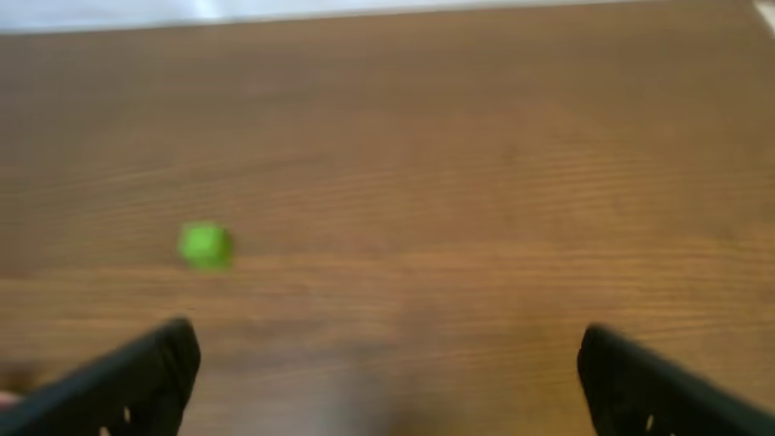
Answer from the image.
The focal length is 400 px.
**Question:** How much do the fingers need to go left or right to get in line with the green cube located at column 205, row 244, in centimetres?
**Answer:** 15.8 cm to the left

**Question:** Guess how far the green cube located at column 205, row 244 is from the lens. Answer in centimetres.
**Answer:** around 31.5 cm

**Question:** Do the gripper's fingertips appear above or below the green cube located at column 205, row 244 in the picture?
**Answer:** below

